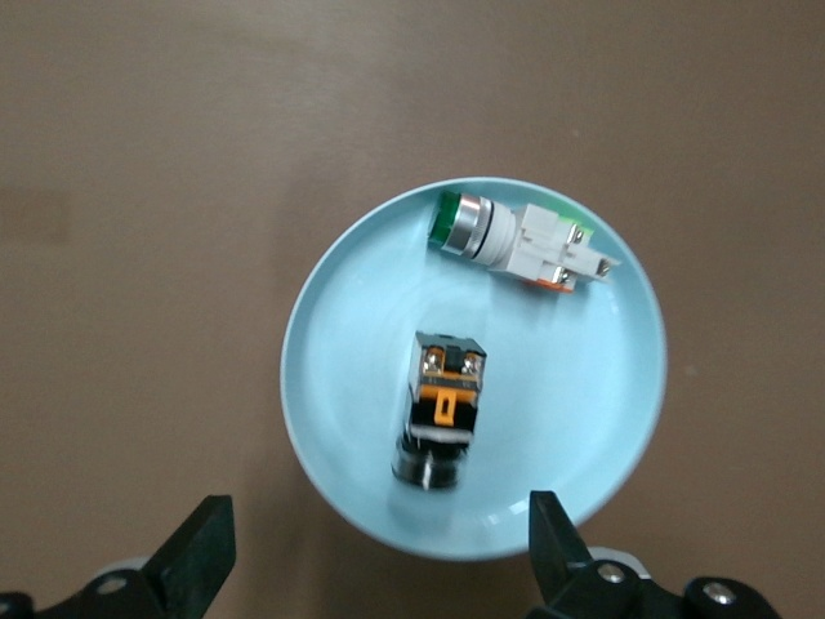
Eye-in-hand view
Kindly provide the distance between the blue plate @ (574, 374) and the component @ (531, 244). I need it in meters. Round it. Answer in a sentence. From the blue plate @ (574, 374) to the component @ (531, 244) it is 0.08 metres.
In this image, is the component @ (531, 244) narrower than 0.015 metres? True or false? false
Okay, the blue plate versus the component @ (531, 244): which one's closer to the camera? Answer in a sentence. Of the blue plate and the component @ (531, 244), the camera is closer to the component.
